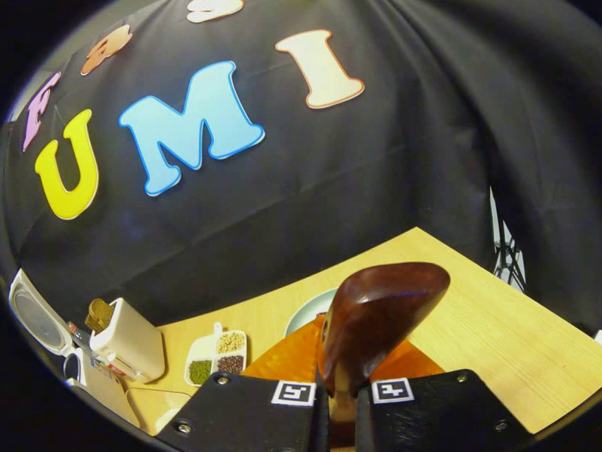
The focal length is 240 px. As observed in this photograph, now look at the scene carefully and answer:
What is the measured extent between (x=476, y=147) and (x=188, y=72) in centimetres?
80.8

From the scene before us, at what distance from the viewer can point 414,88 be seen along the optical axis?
492mm

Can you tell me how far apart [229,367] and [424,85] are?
34.33 inches

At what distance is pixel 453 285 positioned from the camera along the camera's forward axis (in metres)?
0.333

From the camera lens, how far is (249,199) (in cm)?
58.5

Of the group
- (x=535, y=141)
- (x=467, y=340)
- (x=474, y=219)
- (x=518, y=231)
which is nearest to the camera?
(x=467, y=340)

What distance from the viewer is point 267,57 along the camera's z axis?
0.479 m

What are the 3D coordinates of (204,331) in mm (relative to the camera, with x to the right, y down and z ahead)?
(-242, 285, 487)

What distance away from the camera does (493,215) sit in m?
0.556

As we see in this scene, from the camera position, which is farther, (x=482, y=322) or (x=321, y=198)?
(x=321, y=198)

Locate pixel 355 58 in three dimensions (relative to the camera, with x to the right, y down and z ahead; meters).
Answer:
(0.126, -0.526, 0.493)

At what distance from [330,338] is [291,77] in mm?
645

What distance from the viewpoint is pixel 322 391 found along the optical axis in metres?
0.071

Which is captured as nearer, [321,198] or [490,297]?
[490,297]

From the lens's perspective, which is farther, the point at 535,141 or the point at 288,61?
the point at 288,61

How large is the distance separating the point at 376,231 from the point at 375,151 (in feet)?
0.811

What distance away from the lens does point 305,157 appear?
571mm

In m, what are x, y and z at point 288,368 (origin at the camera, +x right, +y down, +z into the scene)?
(-0.008, 0.071, 0.087)

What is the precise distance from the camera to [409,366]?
0.259 feet

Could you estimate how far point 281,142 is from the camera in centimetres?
55.6

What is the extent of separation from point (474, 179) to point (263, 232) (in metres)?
0.593

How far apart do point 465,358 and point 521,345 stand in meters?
0.083

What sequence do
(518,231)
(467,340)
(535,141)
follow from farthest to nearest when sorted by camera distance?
(518,231)
(535,141)
(467,340)
